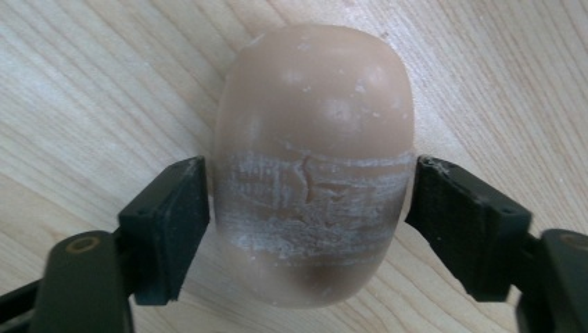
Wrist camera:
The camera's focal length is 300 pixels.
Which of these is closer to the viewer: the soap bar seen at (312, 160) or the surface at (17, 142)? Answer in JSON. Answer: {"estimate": "soap bar seen at (312, 160)"}
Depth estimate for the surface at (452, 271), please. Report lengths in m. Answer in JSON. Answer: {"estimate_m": 0.078}
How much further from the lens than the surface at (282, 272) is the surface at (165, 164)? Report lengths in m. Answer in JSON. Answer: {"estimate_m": 0.021}
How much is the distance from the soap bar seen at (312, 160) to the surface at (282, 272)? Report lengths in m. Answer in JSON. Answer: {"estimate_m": 0.033}
